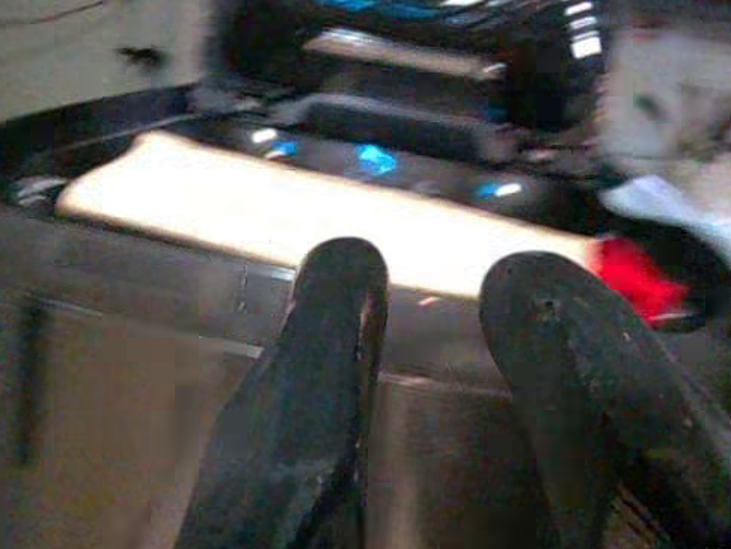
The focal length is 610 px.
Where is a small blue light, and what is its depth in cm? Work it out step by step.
Pixel: (377, 162)
Endpoints: (359, 159), (397, 159)
Apparent span = 397 - 359 = 38 px
Real span ~ 4.7 cm
Distance from the camera = focal length * real span / apparent span = 610 * 4.7 / 38 = 75.4 cm
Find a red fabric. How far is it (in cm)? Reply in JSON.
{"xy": [624, 279], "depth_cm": 41.8}
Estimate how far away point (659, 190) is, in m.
0.503
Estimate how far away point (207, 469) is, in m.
0.061
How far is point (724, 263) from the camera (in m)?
0.379
